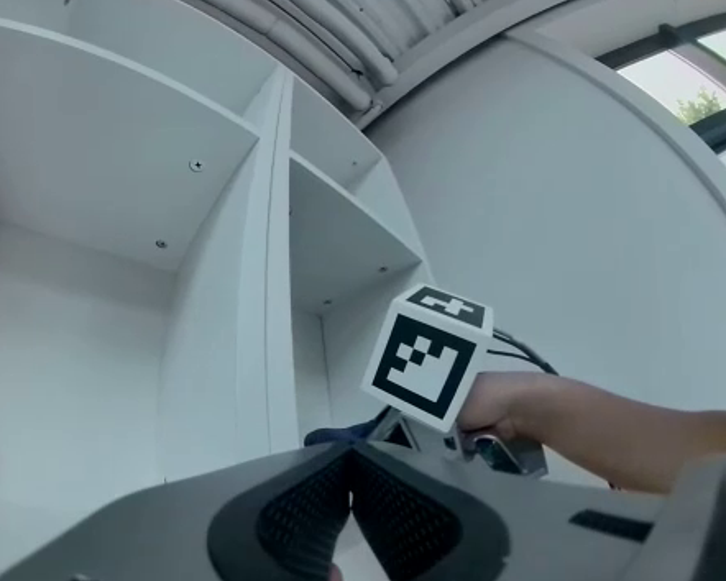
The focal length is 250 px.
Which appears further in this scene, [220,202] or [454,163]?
[454,163]

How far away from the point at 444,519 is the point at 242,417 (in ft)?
0.270

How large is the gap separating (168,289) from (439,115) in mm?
1192

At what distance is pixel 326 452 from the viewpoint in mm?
88

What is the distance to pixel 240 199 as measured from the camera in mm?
164

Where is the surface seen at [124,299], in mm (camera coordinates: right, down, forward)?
(-296, 2, 235)

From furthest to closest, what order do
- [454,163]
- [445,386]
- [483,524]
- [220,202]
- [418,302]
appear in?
[454,163], [220,202], [418,302], [445,386], [483,524]

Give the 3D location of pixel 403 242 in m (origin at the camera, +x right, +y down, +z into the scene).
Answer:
(0.057, -0.070, 0.353)

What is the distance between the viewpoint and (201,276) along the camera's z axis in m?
0.183

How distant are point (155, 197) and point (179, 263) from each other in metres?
0.109

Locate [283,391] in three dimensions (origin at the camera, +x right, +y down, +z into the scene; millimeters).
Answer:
(-37, 47, 106)

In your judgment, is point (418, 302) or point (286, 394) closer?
point (286, 394)

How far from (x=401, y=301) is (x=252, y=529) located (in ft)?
0.442

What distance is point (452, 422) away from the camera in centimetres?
13.1

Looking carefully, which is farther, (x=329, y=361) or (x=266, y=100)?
(x=329, y=361)

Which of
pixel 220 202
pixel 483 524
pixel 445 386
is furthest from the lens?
pixel 220 202

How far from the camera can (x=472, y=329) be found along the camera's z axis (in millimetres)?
134

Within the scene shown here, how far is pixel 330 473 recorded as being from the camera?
7.8cm

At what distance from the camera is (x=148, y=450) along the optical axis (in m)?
0.183

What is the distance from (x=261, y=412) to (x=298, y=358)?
336 millimetres

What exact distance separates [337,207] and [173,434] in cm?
27.5

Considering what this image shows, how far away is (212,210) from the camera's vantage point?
0.225 meters

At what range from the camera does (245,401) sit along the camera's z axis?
9.1 cm
